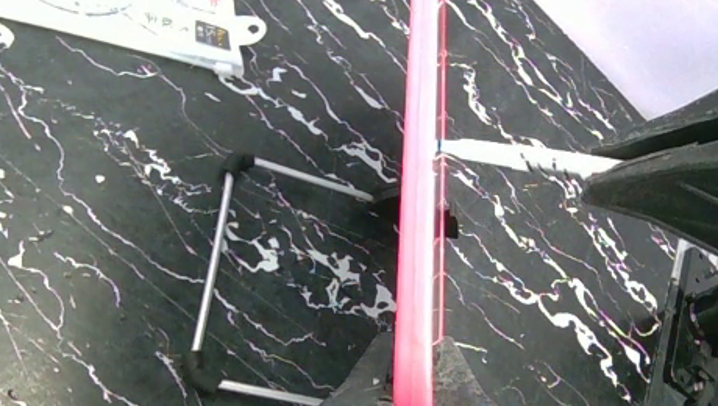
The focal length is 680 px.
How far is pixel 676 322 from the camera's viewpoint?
0.607m

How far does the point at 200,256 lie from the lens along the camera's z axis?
1.298 feet

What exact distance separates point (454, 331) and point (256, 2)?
28.6 centimetres

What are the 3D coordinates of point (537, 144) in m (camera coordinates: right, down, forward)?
(0.173, -0.056, 0.641)

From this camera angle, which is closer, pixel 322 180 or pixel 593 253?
pixel 322 180

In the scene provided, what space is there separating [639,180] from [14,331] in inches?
11.25

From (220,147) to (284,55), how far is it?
0.108 metres

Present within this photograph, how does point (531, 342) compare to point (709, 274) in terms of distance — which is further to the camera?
point (709, 274)

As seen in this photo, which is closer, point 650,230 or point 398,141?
point 398,141

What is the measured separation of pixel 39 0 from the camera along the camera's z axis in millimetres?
426

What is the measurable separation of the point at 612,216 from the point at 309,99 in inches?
13.12

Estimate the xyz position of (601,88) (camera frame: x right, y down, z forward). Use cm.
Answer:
(28.4, -13.3, 77.5)

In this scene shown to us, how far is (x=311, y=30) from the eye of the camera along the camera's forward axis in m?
0.545

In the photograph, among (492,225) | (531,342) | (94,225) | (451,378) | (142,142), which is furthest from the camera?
(492,225)

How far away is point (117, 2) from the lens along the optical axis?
0.457m

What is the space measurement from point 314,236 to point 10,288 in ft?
0.585

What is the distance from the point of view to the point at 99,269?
362 mm

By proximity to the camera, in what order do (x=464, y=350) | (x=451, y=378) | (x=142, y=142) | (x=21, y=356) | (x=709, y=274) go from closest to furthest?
1. (x=451, y=378)
2. (x=21, y=356)
3. (x=142, y=142)
4. (x=464, y=350)
5. (x=709, y=274)

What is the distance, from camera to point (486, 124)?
24.00 inches

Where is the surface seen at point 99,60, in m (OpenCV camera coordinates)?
(-0.154, -0.084, 0.428)

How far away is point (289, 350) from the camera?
39.5 cm

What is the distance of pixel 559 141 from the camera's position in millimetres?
665

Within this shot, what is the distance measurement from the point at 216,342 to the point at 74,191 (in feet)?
0.362
